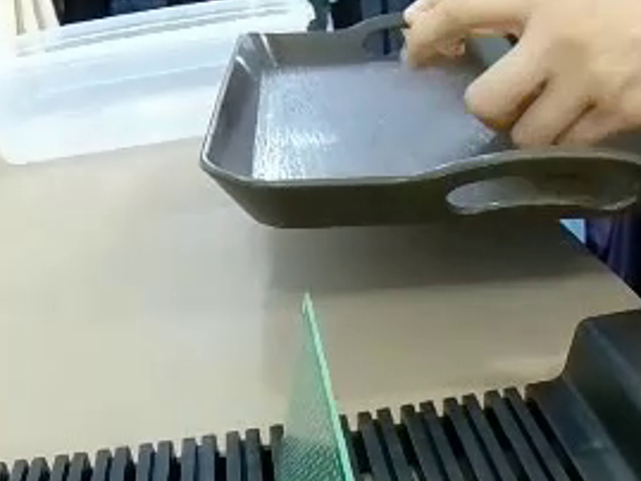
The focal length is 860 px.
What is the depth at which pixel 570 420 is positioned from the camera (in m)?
0.284

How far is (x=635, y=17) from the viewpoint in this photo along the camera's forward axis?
33.7 centimetres

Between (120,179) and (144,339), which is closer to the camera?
(144,339)

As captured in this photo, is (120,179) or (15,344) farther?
(120,179)

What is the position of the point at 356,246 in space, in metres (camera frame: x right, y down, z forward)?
(0.021, 0.003, 0.504)

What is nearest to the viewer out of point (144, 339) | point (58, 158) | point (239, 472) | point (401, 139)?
point (239, 472)

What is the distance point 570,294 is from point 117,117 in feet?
1.582

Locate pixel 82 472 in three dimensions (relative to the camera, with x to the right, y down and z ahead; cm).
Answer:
(-8.4, 8.1, 28.6)

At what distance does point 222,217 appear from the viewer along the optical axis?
57.5 cm

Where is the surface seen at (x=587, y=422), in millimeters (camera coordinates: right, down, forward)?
(91, 61, 279)

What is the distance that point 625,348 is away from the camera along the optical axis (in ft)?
0.908

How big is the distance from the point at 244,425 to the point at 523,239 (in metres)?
0.220

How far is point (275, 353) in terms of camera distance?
0.395 meters

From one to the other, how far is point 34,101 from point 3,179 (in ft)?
0.250

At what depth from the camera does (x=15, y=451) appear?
0.334m

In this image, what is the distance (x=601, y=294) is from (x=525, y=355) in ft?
0.234

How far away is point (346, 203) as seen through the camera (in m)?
0.363

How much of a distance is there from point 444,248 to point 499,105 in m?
0.131

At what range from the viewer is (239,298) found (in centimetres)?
45.6

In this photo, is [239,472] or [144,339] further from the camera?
[144,339]

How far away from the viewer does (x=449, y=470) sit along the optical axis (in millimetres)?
272

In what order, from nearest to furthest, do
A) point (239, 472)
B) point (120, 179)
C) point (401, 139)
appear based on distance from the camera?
point (239, 472)
point (401, 139)
point (120, 179)

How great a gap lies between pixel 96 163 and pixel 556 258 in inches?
17.52
